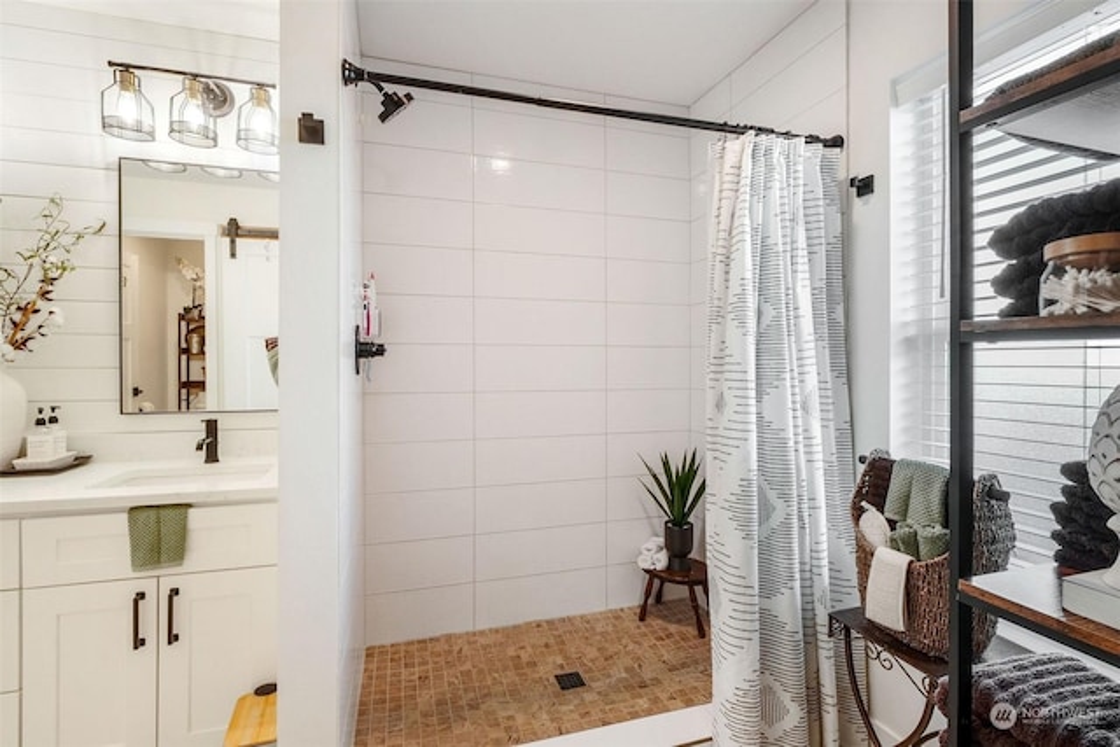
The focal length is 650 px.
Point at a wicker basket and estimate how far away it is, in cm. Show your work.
Location: (937, 567)
Endpoints: (881, 452), (973, 656)
Apparent size = √((973 − 881)² + (656 − 452)²) = 224 px
Physical size ≈ 50.2 cm
Distance from the camera = focal length × physical size / apparent size = 650 × 50.2 / 224 = 145.7 cm
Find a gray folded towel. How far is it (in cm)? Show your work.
Location: (158, 536)
Endpoints: (144, 569), (172, 504)
Apparent size = √((172 − 144)² + (569 − 504)²) = 71 px
Physical size ≈ 21.0 cm
Distance from the camera = focal length × physical size / apparent size = 650 × 21.0 / 71 = 192.3 cm
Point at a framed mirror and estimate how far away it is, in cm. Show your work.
Location: (198, 287)
Endpoints: (196, 165), (200, 410)
Apparent size = √((200 − 196)² + (410 − 165)²) = 245 px
Physical size ≈ 90.1 cm
Distance from the camera = focal length × physical size / apparent size = 650 × 90.1 / 245 = 239.0 cm
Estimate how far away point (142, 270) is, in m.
2.319
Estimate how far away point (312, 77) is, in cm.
164.5
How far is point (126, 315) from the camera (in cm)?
230.9
